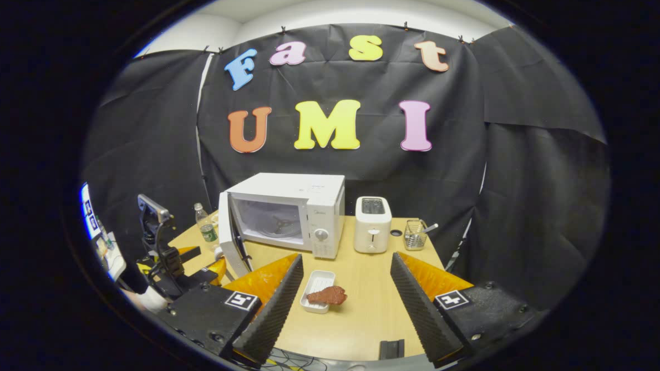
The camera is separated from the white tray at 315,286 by 42.3 centimeters.
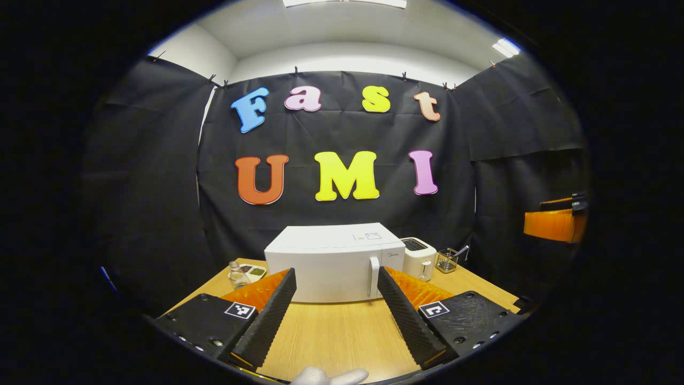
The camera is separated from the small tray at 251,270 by 59.6 centimeters.
